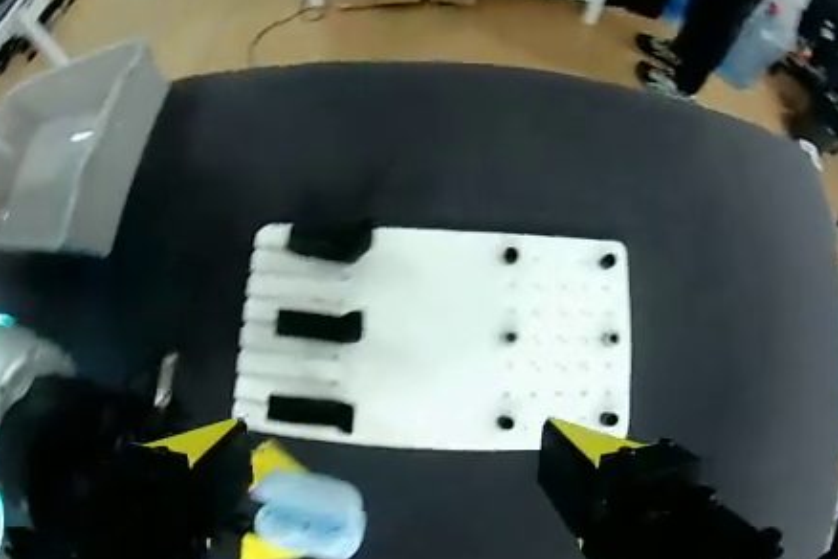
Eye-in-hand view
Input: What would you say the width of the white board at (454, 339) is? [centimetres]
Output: Something like 16 cm.
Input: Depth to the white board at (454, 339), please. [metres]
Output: 0.28 m.
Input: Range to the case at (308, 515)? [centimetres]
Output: It's roughly 15 cm from the lens.
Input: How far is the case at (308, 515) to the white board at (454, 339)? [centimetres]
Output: It's about 16 cm.
